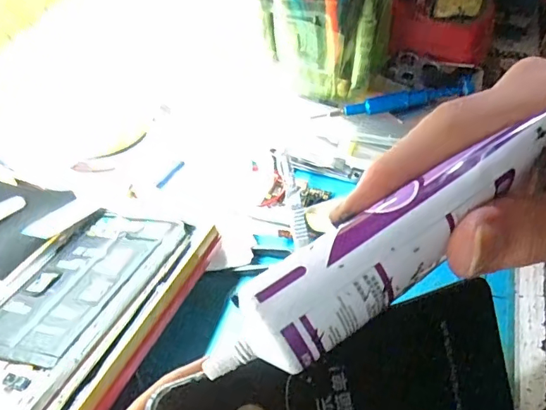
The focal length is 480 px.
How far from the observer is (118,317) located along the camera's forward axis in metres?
0.25

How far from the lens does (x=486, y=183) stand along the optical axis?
0.436 feet

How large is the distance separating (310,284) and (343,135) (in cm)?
24.0

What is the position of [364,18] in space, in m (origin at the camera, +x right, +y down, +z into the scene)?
(0.062, -0.123, 0.327)

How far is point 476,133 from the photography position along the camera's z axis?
14.3 centimetres

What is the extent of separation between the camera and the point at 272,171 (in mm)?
351

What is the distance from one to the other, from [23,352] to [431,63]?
0.34 meters

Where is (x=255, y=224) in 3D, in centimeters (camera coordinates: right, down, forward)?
(-1.0, 1.3, 31.9)

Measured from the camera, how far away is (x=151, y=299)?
0.26m

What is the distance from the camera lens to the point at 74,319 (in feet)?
0.81

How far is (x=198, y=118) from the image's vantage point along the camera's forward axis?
388mm

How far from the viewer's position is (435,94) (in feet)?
1.13

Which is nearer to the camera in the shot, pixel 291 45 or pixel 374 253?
pixel 374 253

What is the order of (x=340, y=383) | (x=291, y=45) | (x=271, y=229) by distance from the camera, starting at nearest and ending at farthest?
(x=340, y=383) < (x=271, y=229) < (x=291, y=45)

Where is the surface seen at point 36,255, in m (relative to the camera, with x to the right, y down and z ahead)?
(-0.135, 0.030, 0.294)

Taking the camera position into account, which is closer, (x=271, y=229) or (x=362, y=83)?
(x=271, y=229)

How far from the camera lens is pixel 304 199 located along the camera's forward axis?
330 millimetres

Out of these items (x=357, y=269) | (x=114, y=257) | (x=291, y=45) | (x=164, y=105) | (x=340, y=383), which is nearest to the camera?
(x=357, y=269)

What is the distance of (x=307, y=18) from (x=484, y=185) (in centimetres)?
22.7

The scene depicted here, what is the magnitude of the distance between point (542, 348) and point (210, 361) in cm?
19.5

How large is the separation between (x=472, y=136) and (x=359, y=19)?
0.21 metres

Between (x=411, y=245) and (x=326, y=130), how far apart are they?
233mm

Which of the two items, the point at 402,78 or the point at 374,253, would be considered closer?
the point at 374,253
